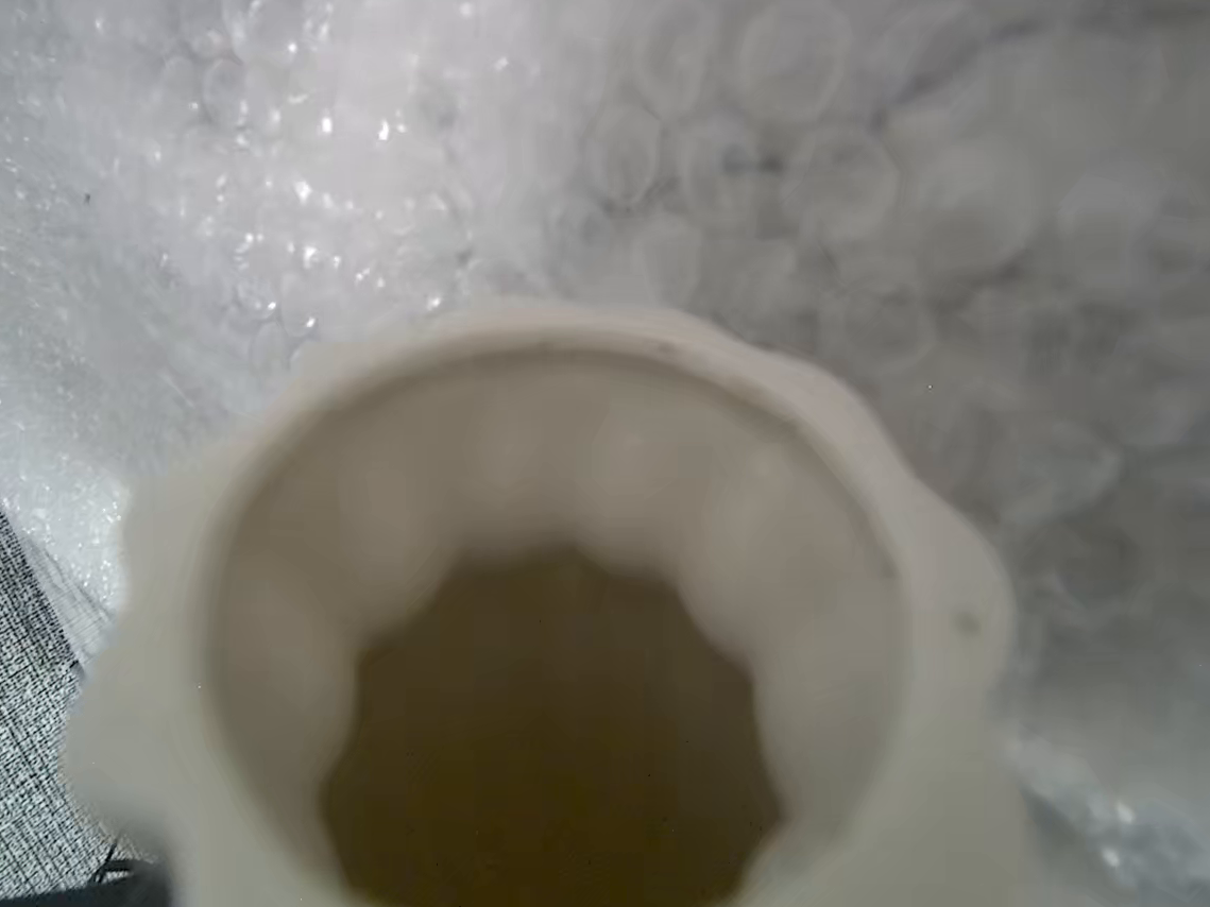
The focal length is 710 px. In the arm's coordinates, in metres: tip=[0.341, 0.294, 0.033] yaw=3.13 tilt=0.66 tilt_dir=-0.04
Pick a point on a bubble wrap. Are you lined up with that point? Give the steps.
Bubble wrap: pixel (1046, 68)
Going straight down, the gripper lands at: (644, 644)
Offset right in the picture ≈ 0.033 m
Offset up in the picture ≈ 0.081 m
Picture right, in the arm's axes = (cos(yaw), sin(yaw)) = (cos(3.13), sin(3.13)) = (-1.000, 0.012)
Picture up, in the arm's axes = (-sin(yaw), cos(yaw)) = (-0.012, -1.000)
Move = offset right × picture right + offset up × picture up = 0.033 × (-1.000, 0.012) + 0.081 × (-0.012, -1.000) = (-0.034, -0.081) m
Goal = tip + move = (0.341, 0.294) + (-0.034, -0.081) = (0.307, 0.213) m
Distance to move = √((-0.034)² + (-0.081)²) = 0.088 m
Lined up (within 0.02 m)? 0.088 ≥ 0.02, so no
